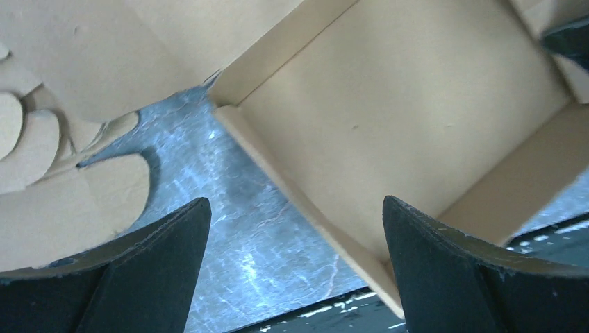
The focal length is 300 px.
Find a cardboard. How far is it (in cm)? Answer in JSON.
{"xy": [27, 162], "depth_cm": 19.4}
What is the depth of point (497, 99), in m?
0.247
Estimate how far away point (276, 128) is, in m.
0.231
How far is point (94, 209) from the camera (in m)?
0.222
